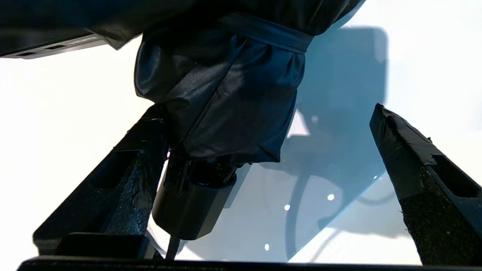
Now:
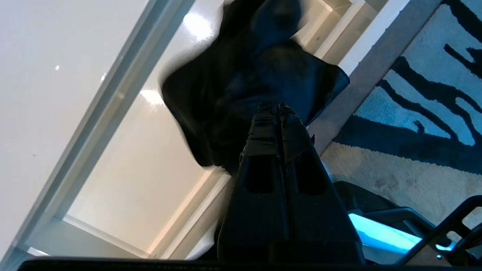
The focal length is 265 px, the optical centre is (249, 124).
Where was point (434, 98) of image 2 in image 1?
out of view
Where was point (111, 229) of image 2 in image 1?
out of view
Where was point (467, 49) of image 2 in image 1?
out of view
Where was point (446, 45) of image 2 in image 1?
out of view
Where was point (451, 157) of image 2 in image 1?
out of view
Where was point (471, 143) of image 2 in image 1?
out of view
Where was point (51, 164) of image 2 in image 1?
out of view
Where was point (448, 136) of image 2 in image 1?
out of view
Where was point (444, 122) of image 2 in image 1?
out of view
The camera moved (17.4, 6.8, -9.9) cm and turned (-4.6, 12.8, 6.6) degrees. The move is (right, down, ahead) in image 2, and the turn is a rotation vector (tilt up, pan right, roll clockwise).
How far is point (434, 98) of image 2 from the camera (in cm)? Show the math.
In image 1: out of view, so can't triangulate
Depth by eye ≈ 71.9 cm
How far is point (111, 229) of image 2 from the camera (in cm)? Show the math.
In image 1: out of view, so can't triangulate
Depth by eye ≈ 46.9 cm
